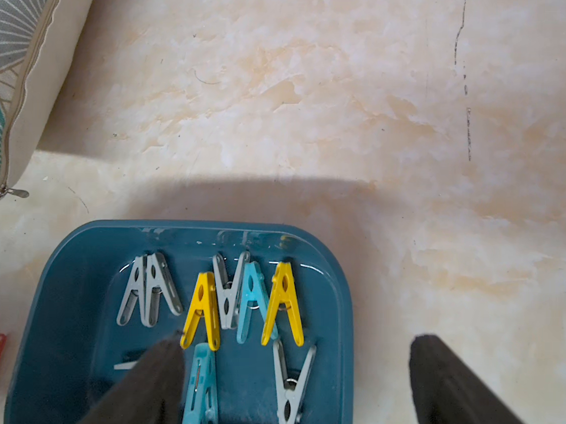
[INFO] tool tip to the teal-blue clothespin at pixel (200, 414) along axis: 9 cm.
[INFO] the yellow clothespin at pixel (204, 308) left/right of gripper: Left.
[INFO] sideways alignment to the teal-blue clothespin at pixel (200, 414): 7 cm left.
[INFO] gripper-frame up/down to the teal-blue clothespin at pixel (200, 414): 17 cm down.
[INFO] the yellow clothespin at pixel (204, 308) forward separation from the jaw tips along the approach axis: 13 cm.
